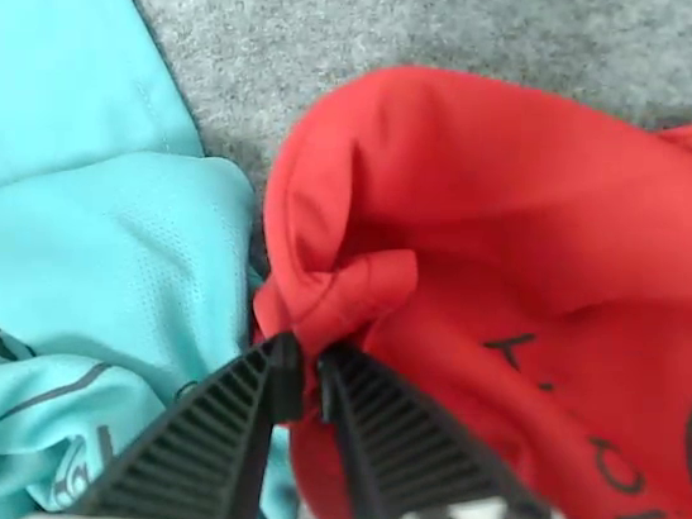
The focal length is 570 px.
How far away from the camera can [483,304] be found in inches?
5.76

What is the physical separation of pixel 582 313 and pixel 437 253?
1.55 inches

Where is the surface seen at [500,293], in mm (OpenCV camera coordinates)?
(39, 8, 147)

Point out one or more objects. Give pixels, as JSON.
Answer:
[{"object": "red shirt", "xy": [504, 228]}, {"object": "teal shirt", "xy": [75, 201]}]

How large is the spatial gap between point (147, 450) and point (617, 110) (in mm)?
149

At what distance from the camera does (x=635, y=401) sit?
144mm

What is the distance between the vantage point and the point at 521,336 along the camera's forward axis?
5.80 inches

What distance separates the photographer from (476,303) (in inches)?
5.74

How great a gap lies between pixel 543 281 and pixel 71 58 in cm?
15.9

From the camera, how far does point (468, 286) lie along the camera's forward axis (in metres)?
0.15

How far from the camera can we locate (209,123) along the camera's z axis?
0.18 metres

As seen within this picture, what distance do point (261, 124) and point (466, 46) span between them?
0.212ft

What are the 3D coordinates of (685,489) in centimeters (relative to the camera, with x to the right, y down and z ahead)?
(8.2, 5.6, 14.4)

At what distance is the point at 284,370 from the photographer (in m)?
0.11

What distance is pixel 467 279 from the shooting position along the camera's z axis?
14.6cm
